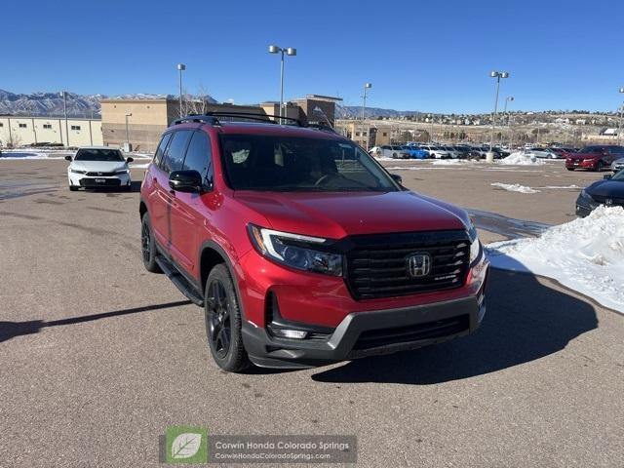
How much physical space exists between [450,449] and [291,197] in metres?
2.06

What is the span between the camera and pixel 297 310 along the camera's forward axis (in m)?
3.10

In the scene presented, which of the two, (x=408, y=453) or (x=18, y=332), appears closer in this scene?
(x=408, y=453)

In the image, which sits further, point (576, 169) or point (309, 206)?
point (576, 169)

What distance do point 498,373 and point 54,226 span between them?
27.7 ft

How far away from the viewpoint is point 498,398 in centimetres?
347

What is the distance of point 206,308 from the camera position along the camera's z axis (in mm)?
3998

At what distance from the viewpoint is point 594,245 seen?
7477 millimetres

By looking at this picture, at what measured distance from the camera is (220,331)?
3.77 m

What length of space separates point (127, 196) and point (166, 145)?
907 centimetres

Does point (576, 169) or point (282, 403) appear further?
point (576, 169)

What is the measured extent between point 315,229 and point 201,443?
1452 millimetres

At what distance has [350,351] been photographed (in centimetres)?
312

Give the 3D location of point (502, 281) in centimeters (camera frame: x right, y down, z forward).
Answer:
(243, 60, 627)

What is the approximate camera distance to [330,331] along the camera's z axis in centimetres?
310

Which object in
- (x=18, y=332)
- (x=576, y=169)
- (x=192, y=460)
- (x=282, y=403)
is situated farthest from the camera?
(x=576, y=169)

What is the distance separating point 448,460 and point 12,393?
9.34ft

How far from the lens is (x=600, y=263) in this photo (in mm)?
7043

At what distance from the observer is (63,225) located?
30.9ft

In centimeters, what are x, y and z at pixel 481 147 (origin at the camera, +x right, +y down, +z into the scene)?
(2422, -1235, 7050)

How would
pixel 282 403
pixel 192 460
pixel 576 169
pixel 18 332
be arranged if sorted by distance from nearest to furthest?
pixel 192 460
pixel 282 403
pixel 18 332
pixel 576 169

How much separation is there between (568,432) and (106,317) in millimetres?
3973

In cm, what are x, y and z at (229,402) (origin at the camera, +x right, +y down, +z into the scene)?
(-56, 113, 332)
